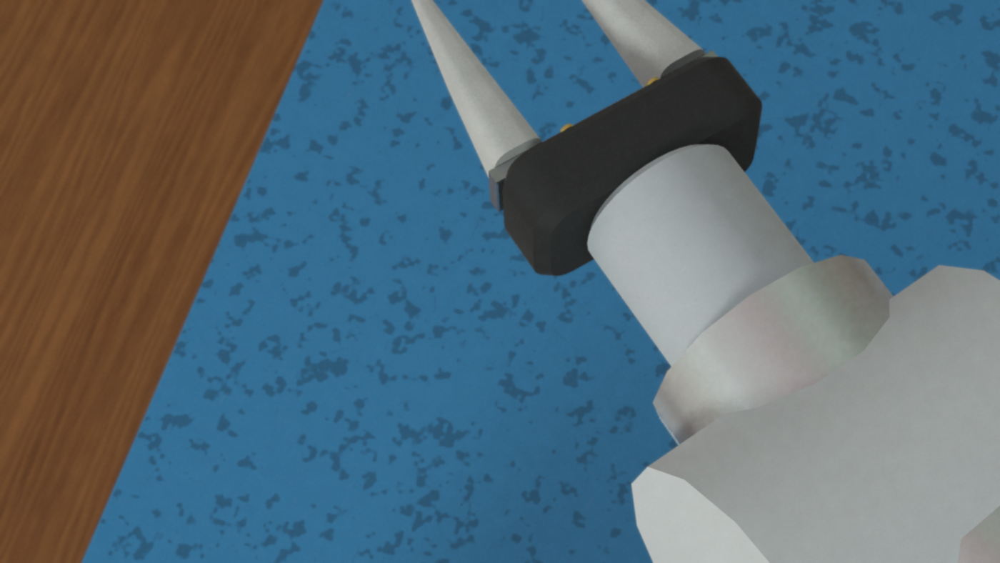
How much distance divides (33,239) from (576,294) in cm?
94.4

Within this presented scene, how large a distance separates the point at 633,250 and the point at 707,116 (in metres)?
0.053

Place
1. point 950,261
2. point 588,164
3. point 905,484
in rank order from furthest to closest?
point 950,261 > point 588,164 > point 905,484

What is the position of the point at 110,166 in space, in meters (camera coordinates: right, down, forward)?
(-0.344, -0.101, 1.945)

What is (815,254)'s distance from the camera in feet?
3.568

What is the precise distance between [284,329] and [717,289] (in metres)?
0.411

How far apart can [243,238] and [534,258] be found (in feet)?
1.247

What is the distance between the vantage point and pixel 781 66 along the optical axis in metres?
1.141

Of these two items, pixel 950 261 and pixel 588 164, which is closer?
pixel 588 164

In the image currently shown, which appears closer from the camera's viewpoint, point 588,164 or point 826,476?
point 826,476

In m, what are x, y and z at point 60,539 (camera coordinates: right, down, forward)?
(-0.355, 0.208, 1.776)

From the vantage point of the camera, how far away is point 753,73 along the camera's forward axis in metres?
1.139

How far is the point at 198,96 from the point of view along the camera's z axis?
198.1 cm

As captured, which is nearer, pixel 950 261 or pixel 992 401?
pixel 992 401

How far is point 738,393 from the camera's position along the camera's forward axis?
0.671 meters

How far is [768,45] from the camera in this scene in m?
1.147

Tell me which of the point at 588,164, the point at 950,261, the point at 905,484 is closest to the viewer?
the point at 905,484

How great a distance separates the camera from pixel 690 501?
0.650m

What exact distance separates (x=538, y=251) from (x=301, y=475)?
33.2 cm

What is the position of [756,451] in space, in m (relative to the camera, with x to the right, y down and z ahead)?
(0.075, 0.050, 0.645)

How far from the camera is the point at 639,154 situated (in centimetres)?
71.8

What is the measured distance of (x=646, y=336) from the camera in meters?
1.065

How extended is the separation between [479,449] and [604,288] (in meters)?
0.106
